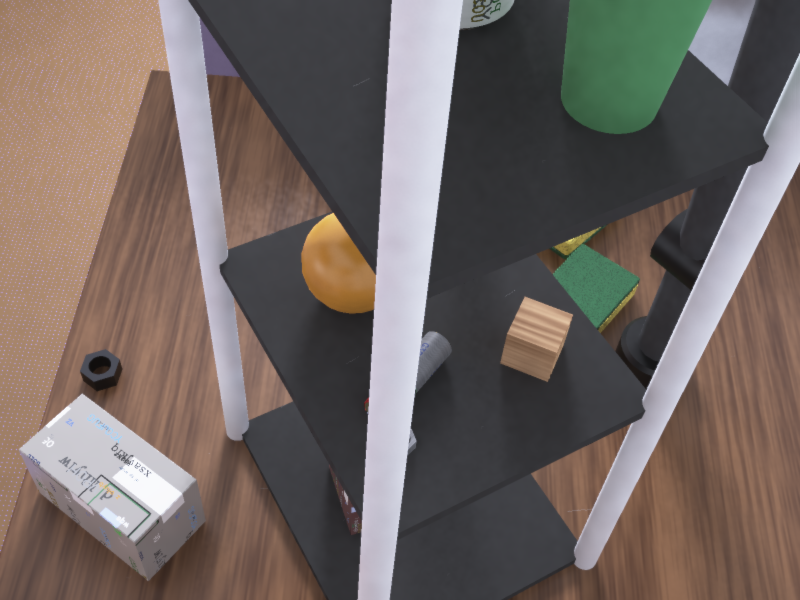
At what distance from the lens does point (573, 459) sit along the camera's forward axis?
0.930 meters

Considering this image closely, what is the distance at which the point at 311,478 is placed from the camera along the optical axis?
2.928 feet

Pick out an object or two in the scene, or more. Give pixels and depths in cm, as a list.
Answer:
- box (115, 485): 80.6 cm

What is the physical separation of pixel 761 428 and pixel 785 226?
0.898 feet

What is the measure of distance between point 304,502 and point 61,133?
63.83 inches

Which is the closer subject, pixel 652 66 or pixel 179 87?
pixel 652 66

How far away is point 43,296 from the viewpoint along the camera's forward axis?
1975 millimetres

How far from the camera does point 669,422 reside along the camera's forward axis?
960mm

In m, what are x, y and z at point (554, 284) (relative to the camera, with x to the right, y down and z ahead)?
(0.111, -0.011, 0.733)

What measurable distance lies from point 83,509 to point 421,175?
0.576 m

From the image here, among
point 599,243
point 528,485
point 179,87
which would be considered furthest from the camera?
point 599,243

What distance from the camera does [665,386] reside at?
641mm

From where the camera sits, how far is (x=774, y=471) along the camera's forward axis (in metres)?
0.933

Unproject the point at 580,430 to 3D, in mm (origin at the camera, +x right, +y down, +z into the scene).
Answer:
(117, 85, 659)

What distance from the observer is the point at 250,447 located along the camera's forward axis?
0.908 m

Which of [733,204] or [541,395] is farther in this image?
[541,395]

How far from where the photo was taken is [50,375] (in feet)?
6.123

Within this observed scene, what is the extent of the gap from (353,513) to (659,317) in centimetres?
32.8
